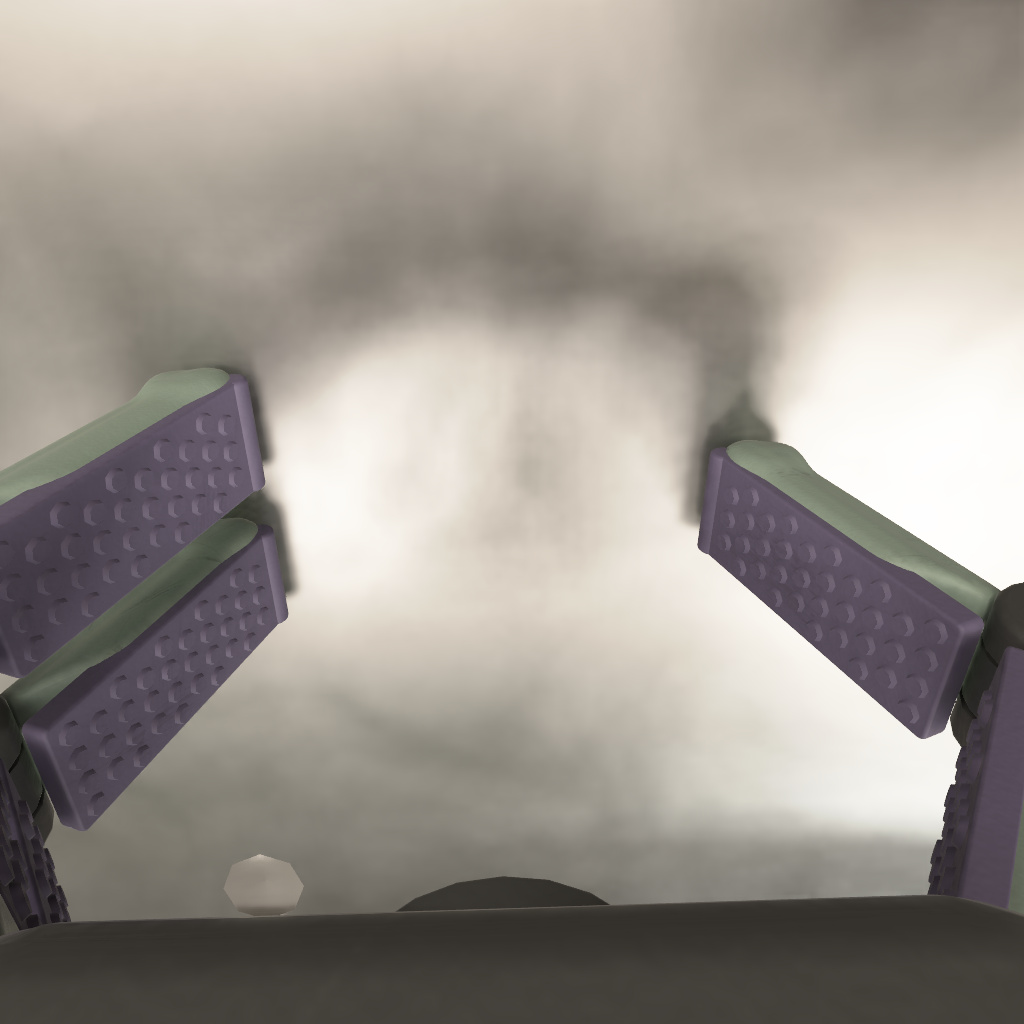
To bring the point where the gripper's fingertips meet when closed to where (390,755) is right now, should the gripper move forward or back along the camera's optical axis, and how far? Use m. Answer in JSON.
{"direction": "forward", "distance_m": 0.034}

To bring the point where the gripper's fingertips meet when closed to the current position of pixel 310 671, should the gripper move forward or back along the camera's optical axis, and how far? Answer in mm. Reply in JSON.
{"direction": "forward", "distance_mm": 22}

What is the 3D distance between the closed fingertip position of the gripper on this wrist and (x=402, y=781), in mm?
71

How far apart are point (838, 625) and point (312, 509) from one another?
0.082 meters

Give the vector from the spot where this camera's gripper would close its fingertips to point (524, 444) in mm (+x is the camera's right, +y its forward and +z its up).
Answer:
(6, -2, 9)

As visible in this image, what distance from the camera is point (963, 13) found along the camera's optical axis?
0.102 metres

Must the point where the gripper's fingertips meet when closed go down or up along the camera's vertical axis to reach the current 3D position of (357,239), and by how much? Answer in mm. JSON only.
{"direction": "up", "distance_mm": 36}

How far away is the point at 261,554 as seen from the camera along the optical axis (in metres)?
0.132

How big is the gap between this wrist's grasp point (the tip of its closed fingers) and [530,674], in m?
0.041

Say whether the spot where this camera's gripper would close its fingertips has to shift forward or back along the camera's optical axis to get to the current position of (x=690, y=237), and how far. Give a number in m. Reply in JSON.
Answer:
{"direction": "back", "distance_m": 0.018}

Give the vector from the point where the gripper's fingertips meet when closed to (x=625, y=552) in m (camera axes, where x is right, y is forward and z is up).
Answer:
(0.023, 0.010, -0.009)

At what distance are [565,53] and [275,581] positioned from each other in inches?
3.49

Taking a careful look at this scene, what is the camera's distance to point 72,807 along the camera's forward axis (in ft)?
0.336

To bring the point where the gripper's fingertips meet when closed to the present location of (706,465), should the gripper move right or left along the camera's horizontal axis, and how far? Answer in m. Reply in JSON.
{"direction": "right", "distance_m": 0.035}

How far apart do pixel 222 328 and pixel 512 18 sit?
57 millimetres

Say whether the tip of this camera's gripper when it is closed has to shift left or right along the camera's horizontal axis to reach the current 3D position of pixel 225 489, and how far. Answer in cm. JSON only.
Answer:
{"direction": "left", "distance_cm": 3.8}

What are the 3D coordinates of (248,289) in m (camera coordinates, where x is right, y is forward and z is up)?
(-0.037, 0.117, 0.031)

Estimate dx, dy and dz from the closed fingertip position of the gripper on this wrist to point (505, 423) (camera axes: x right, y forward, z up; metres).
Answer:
(0.003, -0.004, 0.012)

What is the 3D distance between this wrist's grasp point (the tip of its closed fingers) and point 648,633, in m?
0.042

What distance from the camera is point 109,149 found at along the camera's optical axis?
0.107 meters
